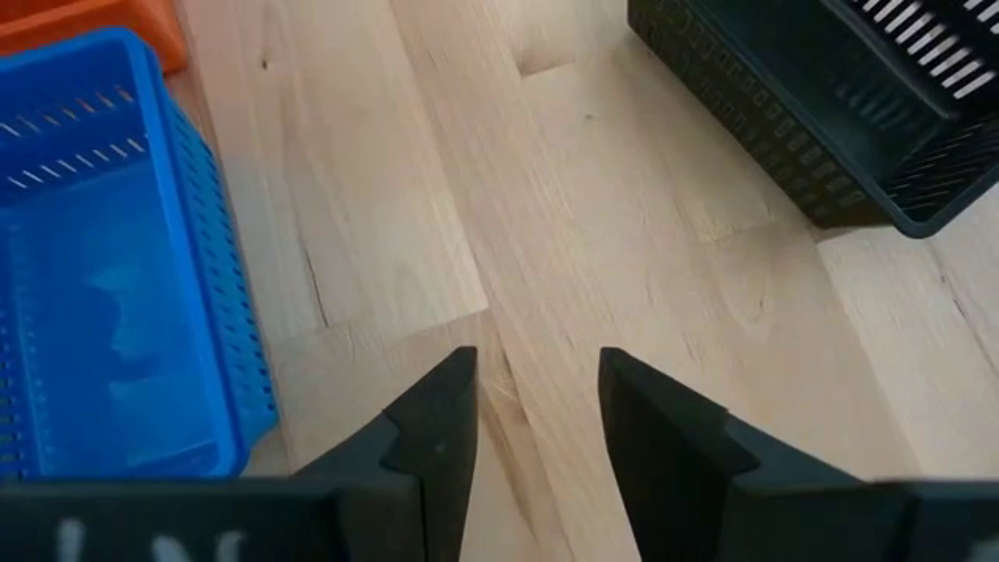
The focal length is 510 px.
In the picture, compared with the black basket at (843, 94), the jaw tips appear lower.
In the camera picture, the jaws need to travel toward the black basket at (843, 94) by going up.
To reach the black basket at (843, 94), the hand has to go right.
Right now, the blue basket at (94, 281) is 8.5 inches from the gripper tips.
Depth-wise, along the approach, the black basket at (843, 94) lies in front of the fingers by 5.9 inches.
